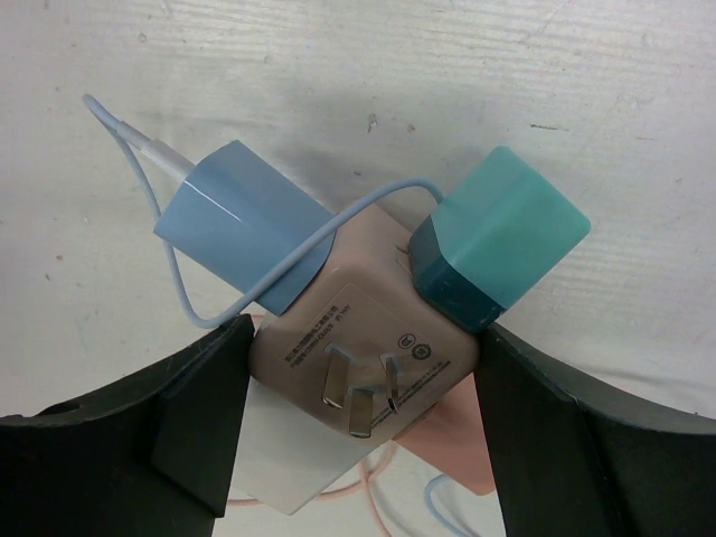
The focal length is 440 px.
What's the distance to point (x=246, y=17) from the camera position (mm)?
around 163 mm
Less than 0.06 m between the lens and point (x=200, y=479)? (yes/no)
no
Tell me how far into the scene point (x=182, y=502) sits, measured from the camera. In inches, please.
around 3.6 in
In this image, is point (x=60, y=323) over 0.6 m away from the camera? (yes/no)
no
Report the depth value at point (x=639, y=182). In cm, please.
around 16.0 cm
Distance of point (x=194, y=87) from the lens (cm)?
around 17.6 cm
